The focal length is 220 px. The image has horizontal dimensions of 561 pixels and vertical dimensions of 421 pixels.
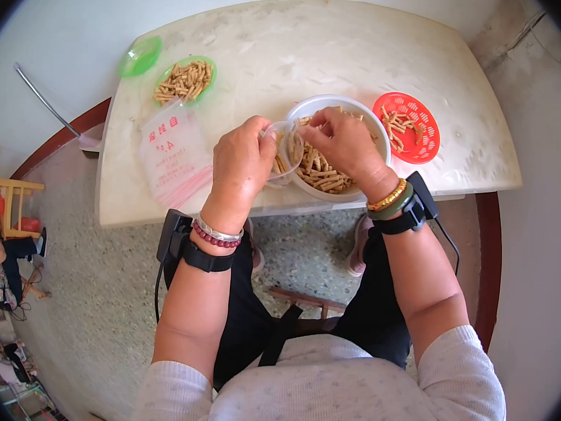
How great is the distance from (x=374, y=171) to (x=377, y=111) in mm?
231

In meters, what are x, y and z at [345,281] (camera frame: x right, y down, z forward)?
(0.252, 0.274, 0.802)

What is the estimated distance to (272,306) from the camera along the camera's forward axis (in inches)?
31.76

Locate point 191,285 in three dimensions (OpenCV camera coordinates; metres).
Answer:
(-0.110, 0.092, 0.244)

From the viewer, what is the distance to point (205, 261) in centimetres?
23.8

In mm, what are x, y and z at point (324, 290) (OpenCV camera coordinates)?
(174, 312, 808)

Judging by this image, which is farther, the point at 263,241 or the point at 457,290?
the point at 263,241

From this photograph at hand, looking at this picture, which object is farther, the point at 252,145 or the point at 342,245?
the point at 342,245

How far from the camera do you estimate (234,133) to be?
0.770ft

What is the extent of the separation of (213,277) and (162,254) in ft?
0.26

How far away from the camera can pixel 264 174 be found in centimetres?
24.5

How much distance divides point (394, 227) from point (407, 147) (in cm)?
26.4

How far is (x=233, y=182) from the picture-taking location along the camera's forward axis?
0.749 ft

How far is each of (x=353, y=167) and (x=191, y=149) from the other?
1.044 feet

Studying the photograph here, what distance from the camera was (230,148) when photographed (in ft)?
0.77

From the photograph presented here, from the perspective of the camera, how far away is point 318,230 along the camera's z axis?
84.2 cm

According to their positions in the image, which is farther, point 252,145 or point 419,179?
point 419,179

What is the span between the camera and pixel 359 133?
24.8cm

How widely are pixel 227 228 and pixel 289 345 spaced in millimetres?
249

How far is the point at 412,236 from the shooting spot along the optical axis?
23.7 cm

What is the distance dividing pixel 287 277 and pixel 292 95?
0.64 metres
